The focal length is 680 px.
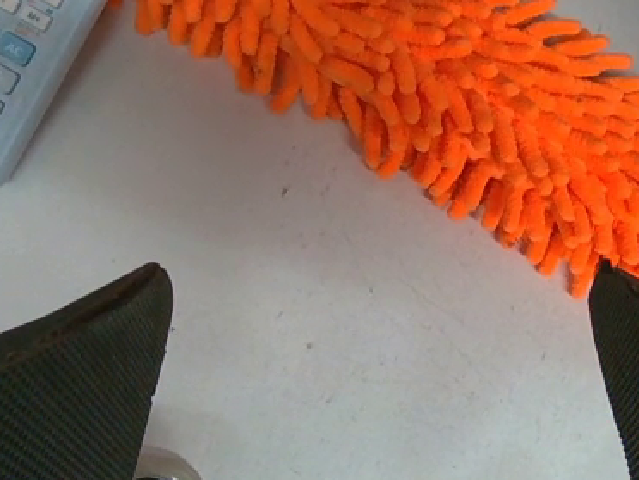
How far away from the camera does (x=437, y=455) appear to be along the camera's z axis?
0.268 meters

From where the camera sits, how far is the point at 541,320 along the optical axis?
0.283m

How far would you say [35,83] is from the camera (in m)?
0.228

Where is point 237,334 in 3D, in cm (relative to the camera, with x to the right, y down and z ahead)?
(-3.0, 3.5, 25.8)

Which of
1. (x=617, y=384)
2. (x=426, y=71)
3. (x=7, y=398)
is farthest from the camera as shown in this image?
(x=426, y=71)

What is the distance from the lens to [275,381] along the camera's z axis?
0.848 ft

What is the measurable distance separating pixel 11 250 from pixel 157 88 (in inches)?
3.06

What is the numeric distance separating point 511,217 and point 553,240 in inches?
1.11

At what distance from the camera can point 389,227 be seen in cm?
27.4

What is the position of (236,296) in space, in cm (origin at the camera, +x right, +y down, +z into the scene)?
(-3.1, 2.1, 25.9)

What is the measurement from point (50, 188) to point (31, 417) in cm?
16.9

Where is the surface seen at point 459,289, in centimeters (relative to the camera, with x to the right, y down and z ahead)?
(5.8, 2.1, 27.7)

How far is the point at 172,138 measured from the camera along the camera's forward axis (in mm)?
261

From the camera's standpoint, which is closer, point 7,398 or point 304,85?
point 7,398

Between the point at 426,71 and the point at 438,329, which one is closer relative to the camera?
the point at 426,71

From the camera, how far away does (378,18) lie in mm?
242

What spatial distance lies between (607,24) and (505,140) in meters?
0.113

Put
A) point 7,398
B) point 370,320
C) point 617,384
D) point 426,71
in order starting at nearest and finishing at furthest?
point 7,398, point 617,384, point 426,71, point 370,320

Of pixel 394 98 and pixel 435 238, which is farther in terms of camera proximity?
pixel 435 238

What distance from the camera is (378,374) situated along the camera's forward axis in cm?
26.6

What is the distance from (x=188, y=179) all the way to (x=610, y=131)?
168mm

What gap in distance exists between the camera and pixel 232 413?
254mm

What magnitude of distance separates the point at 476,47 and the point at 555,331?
0.125 meters
